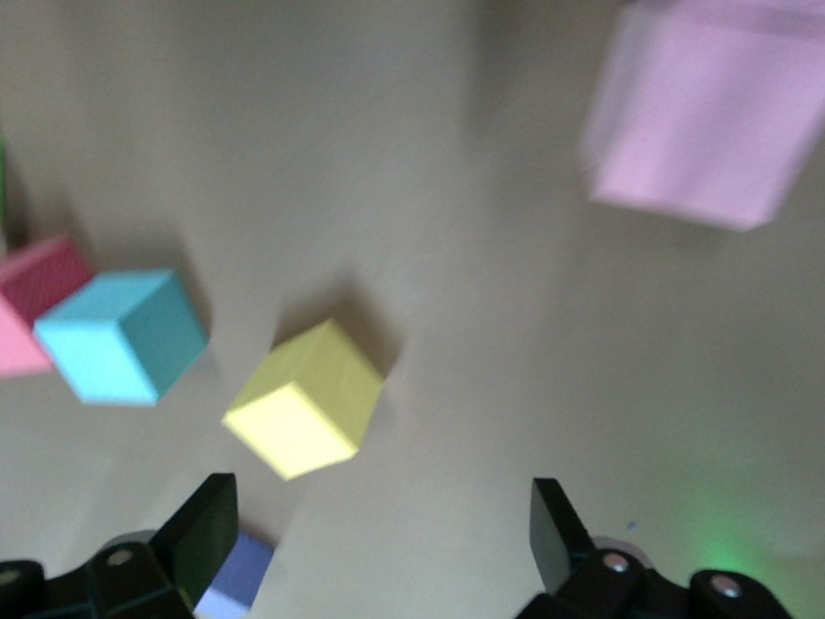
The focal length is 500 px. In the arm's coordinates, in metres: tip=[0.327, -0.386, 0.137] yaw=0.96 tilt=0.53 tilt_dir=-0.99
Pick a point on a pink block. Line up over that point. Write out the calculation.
Pink block: at (703, 110)
Going straight down, the gripper lands at: (451, 283)
Offset right in the image ≈ 0.088 m
Offset up in the image ≈ 0.108 m
Image right, in the arm's axes = (cos(yaw), sin(yaw)) = (cos(0.96), sin(0.96)) = (0.574, 0.819)
Image up, in the arm's axes = (-sin(yaw), cos(yaw)) = (-0.819, 0.574)
Move = offset right · image right + offset up · image up = 0.088 · (0.574, 0.819) + 0.108 · (-0.819, 0.574) = (-0.038, 0.134) m
New position = tip + move = (0.327, -0.386) + (-0.038, 0.134) = (0.289, -0.252) m
Length of the move = √((-0.038)² + 0.134²) = 0.139 m
Lined up before the move (within 0.02 m)? 0.139 ≥ 0.02, so no
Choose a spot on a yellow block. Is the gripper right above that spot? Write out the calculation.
Yellow block: at (306, 400)
Going straight down, the gripper lands at: (451, 283)
Offset right in the image ≈ -0.070 m
Offset up in the image ≈ -0.045 m
Image right, in the arm's axes = (cos(yaw), sin(yaw)) = (cos(0.96), sin(0.96)) = (0.574, 0.819)
Image up, in the arm's axes = (-sin(yaw), cos(yaw)) = (-0.819, 0.574)
Move = offset right · image right + offset up · image up = -0.070 · (0.574, 0.819) + (-0.045) · (-0.819, 0.574) = (-0.003, -0.083) m
New position = tip + move = (0.327, -0.386) + (-0.003, -0.083) = (0.324, -0.469) m
Length of the move = √((-0.003)² + (-0.083)²) = 0.083 m
Lined up (within 0.02 m)? 0.083 ≥ 0.02, so no
